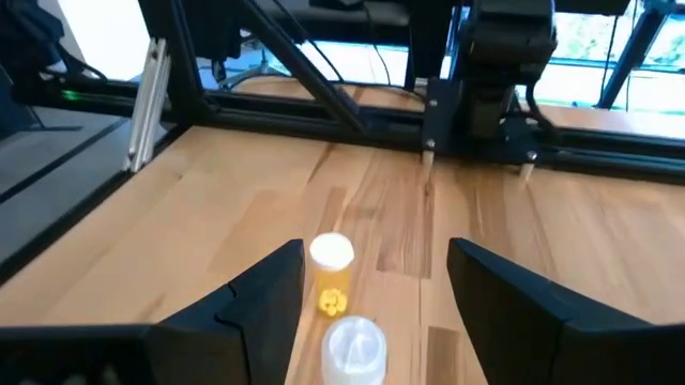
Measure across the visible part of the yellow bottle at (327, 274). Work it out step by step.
Actual span: about 2.2 cm
Edge pixels: (315, 276), (349, 272)
Apparent span = sqrt((349 - 315)^2 + (276 - 272)^2) = 34 px
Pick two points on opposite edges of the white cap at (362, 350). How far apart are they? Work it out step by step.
Actual span: about 3.1 cm
Edge pixels: (322, 350), (386, 350)
Apparent span = 386 - 322 = 64 px
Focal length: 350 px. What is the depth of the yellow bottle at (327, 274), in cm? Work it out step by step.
Depth = focal length * actual span / apparent span = 350 * 2.2 / 34 = 22.6 cm
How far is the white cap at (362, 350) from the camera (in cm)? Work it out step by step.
Depth = focal length * actual span / apparent span = 350 * 3.1 / 64 = 17.0 cm
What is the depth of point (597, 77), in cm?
283.8
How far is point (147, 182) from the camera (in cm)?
36.2
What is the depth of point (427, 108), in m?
0.445
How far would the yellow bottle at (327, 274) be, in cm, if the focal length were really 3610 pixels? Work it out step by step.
Depth = focal length * actual span / apparent span = 3610 * 2.2 / 34 = 233.6 cm
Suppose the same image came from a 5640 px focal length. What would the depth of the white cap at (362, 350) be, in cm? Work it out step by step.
Depth = focal length * actual span / apparent span = 5640 * 3.1 / 64 = 273.2 cm
